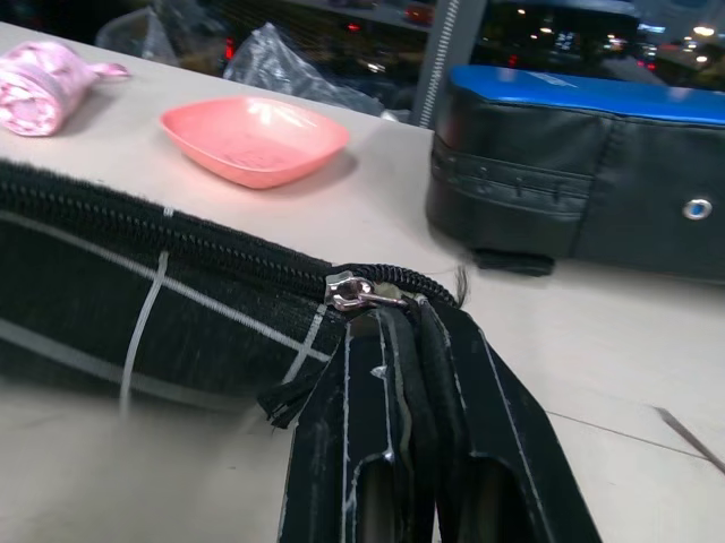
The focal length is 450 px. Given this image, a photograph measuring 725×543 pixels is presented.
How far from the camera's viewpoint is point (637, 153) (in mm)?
260

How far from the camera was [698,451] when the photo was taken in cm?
23.0

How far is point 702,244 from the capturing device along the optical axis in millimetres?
282

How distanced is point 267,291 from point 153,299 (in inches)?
1.40

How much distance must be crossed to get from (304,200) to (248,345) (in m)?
0.252

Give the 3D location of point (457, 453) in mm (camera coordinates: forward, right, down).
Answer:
(58, 13, 23)

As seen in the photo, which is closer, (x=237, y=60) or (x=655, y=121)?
(x=655, y=121)

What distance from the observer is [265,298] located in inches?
4.56

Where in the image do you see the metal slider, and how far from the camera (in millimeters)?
(354, 290), 106 millimeters

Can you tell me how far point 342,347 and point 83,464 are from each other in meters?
0.155

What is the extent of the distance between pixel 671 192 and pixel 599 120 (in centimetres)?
6.5

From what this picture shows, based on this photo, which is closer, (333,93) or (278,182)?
(278,182)

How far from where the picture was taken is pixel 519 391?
0.066 m

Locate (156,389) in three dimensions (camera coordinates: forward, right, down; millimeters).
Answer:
(146, -66, 39)

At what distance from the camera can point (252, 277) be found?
11.3cm

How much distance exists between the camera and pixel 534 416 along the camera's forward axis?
0.063m

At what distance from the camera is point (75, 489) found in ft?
0.539
